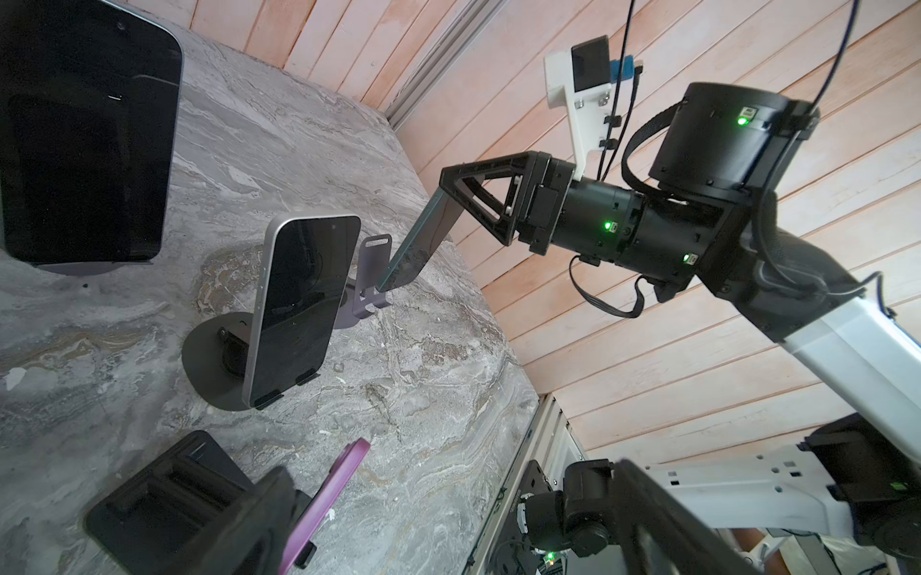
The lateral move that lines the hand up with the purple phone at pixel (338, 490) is 5.2 cm left.
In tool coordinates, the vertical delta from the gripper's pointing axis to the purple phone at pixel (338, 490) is 5.4 cm down.
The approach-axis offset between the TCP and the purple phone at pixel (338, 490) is 3.2 cm.
